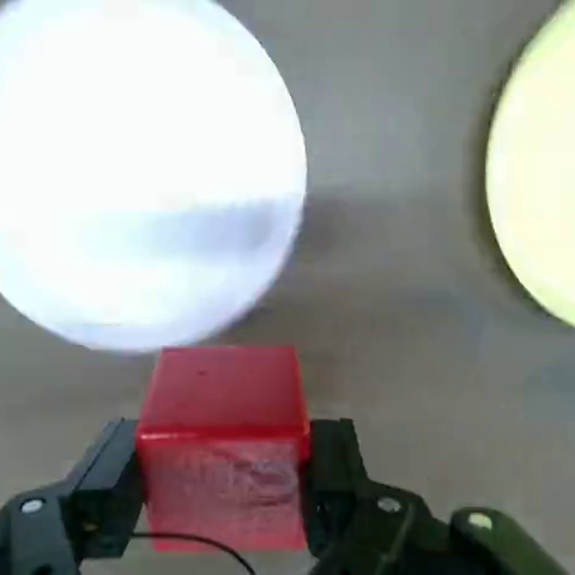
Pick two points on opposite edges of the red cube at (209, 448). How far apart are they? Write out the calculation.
Real span ~ 4.5 cm
Edges: (138, 448), (308, 448)
Apparent span = 308 - 138 = 170 px
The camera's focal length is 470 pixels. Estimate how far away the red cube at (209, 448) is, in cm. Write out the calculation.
Distance from the camera = focal length * real span / apparent span = 470 * 4.5 / 170 = 12.4 cm
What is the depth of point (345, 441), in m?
0.127
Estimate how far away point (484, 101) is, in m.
0.237
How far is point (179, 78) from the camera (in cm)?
23.4
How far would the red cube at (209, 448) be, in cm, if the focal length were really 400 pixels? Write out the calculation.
Distance from the camera = focal length * real span / apparent span = 400 * 4.5 / 170 = 10.6 cm
